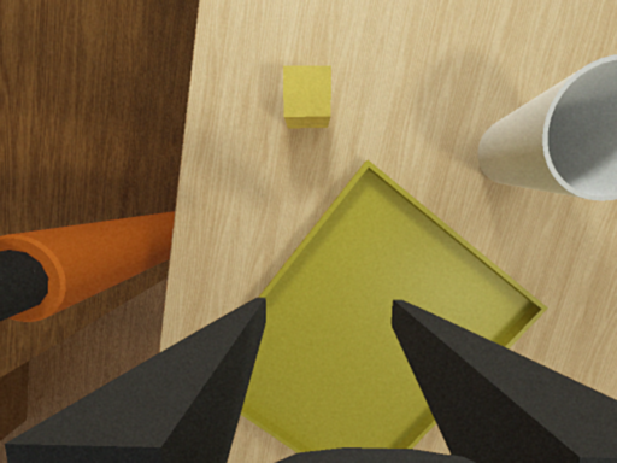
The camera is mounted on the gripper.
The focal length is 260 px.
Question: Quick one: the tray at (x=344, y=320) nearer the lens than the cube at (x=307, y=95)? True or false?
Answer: false

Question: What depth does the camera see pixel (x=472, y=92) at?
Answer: around 24.9 centimeters

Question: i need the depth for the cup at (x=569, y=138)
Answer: around 23.0 centimeters

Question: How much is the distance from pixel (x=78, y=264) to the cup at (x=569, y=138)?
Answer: around 48.6 centimeters

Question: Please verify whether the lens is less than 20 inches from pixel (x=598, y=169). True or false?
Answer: true

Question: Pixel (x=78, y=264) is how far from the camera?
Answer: around 27.7 centimeters

